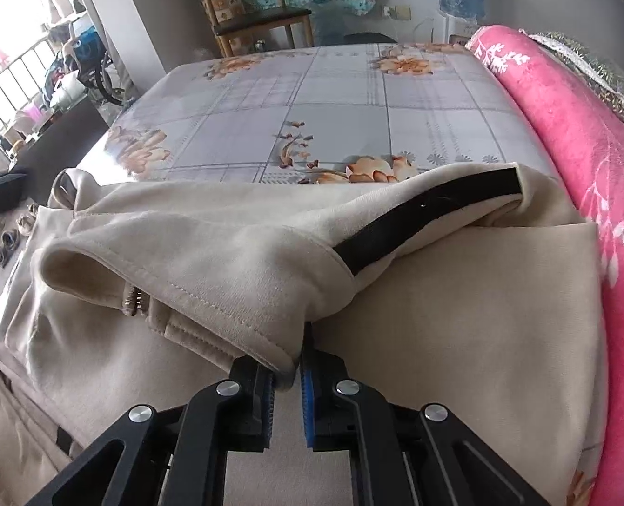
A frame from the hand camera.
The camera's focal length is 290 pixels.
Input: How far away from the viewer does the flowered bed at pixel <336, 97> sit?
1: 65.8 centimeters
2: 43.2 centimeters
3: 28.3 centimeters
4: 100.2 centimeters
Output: 3
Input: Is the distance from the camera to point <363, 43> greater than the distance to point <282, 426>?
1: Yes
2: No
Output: 1
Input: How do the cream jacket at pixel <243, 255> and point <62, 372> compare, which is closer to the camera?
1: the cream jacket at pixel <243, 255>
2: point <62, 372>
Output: 1
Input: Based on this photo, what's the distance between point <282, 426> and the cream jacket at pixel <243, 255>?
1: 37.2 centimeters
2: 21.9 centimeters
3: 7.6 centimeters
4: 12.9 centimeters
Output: 3
